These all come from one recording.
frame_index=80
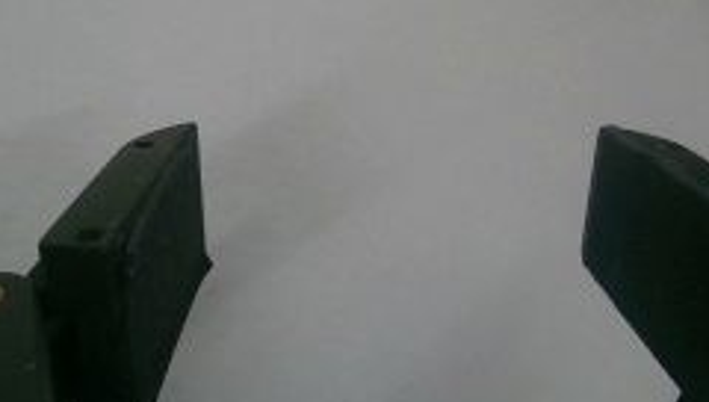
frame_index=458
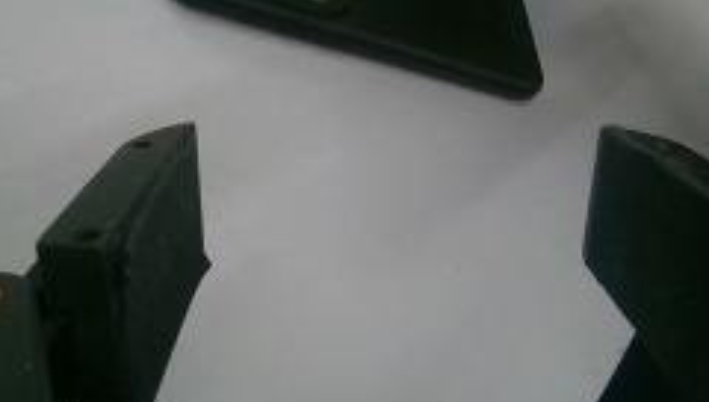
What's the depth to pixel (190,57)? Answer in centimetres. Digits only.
19.3

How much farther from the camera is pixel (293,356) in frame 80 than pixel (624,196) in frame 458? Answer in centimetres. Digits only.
4.2

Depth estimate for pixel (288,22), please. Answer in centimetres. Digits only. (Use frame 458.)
21.0

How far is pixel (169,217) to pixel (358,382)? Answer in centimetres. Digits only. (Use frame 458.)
11.6

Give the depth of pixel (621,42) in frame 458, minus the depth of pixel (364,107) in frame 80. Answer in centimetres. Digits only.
17.2

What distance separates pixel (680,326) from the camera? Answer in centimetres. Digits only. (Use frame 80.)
8.7

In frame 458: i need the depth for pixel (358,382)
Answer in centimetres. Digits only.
18.6

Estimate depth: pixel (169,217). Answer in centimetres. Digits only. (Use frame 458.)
8.3

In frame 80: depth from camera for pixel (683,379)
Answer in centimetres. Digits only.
8.7

